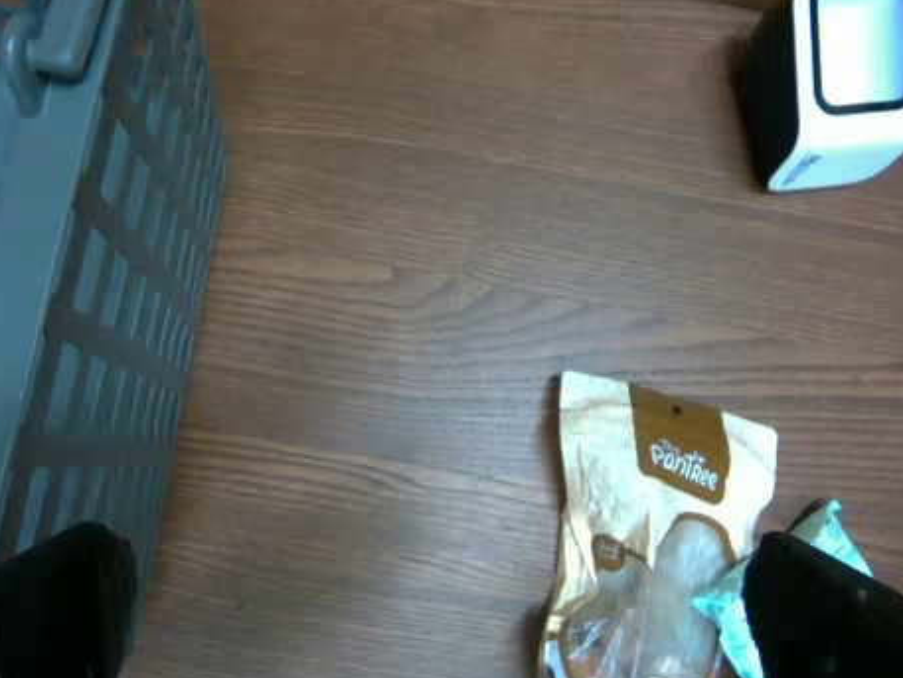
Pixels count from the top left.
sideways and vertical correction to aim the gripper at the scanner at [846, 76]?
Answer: 26.0 cm right, 4.2 cm up
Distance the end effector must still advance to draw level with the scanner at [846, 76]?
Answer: 36.1 cm
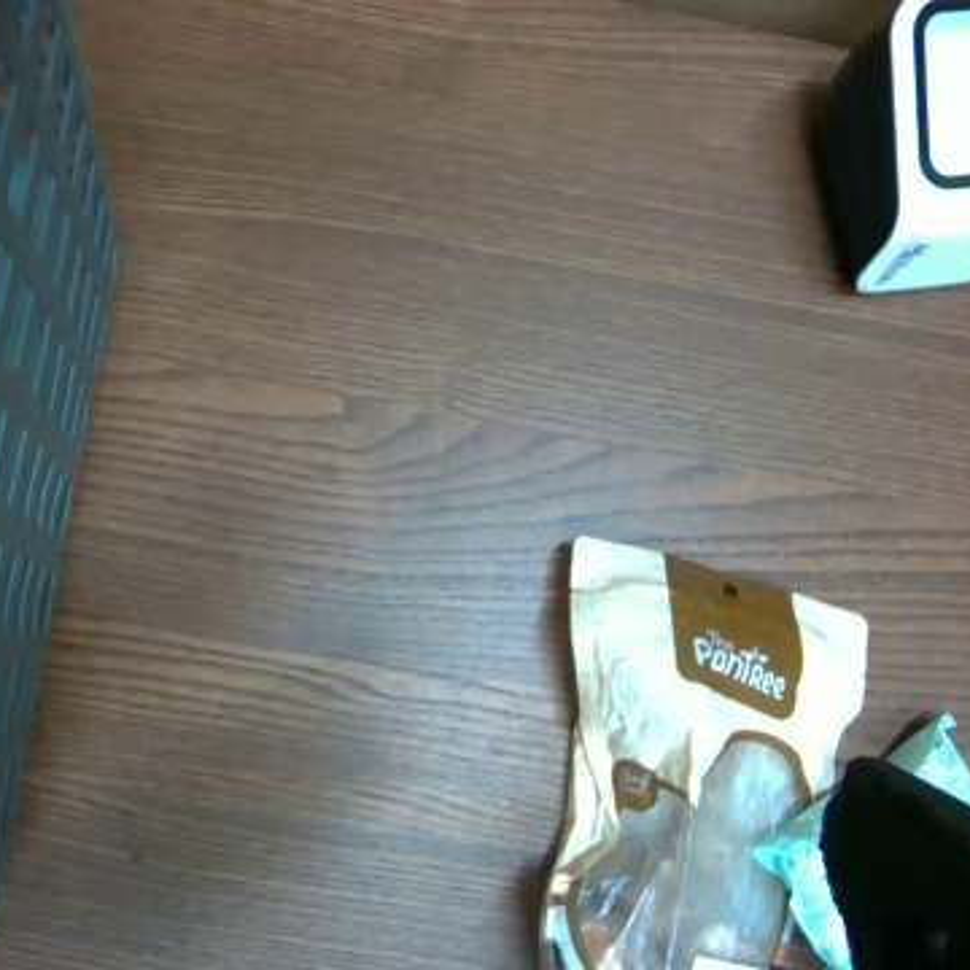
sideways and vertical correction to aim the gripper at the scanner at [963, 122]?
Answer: 25.7 cm right, 4.8 cm up
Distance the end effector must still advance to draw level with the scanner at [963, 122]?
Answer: 35.8 cm
